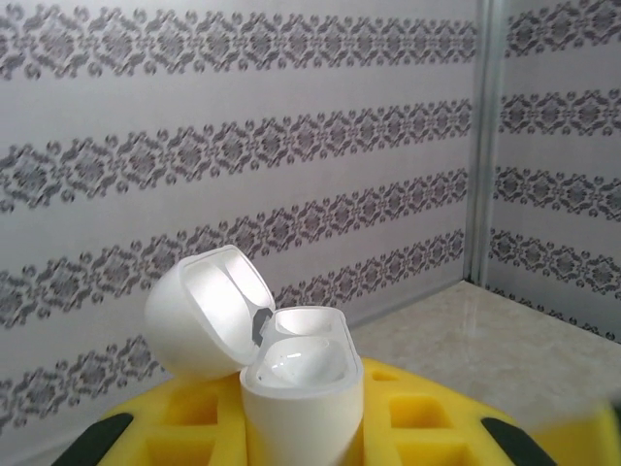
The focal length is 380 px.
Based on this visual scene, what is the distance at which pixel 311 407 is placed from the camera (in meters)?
0.06

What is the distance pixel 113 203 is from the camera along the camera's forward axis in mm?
471

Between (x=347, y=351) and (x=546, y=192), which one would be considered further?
(x=546, y=192)

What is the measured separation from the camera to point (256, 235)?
1.908 feet

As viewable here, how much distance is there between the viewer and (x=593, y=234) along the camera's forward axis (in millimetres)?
642

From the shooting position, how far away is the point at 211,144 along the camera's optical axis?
0.51 metres

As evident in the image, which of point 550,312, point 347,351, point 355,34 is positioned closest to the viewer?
point 347,351

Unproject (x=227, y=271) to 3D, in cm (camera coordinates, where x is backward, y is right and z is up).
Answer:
(-8.6, -1.7, -0.8)

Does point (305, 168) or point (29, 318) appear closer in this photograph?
point (29, 318)

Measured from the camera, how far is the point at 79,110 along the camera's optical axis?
1.409 feet

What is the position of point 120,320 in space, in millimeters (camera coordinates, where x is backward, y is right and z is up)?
(-509, -246, -113)

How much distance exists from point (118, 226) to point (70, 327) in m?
0.14

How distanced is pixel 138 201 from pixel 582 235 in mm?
719

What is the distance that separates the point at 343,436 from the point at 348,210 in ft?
1.99

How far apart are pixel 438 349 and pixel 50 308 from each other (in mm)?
553

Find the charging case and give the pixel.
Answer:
(301,388)

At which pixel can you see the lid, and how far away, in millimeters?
(206, 311), 68 millimeters

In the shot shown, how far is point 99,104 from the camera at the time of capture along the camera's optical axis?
1.437 ft

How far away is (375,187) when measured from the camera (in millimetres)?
677
